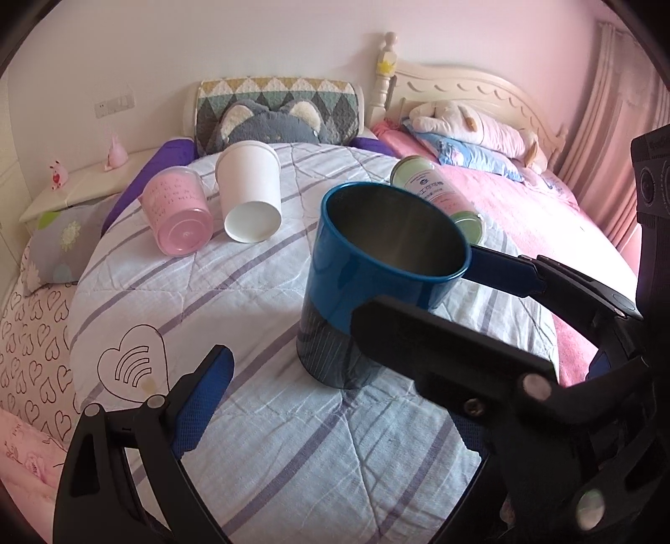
Question: Which one is deeper in the image, the surface at (351, 136) or the surface at (196, 217)?
[a] the surface at (351, 136) [b] the surface at (196, 217)
Answer: [a]

Question: Give me the depth of the surface at (334, 235).
[a] 8.4 centimeters [b] 17.3 centimeters [c] 4.1 centimeters
Answer: [a]

Question: If I'm looking through this camera, how far away is the surface at (240, 352)?
[a] 11.1 centimeters [b] 15.8 centimeters
Answer: [b]

Question: Which is nearest the camera out of the surface at (527, 134) and the surface at (240, 373)?
[a] the surface at (527, 134) [b] the surface at (240, 373)
Answer: [b]

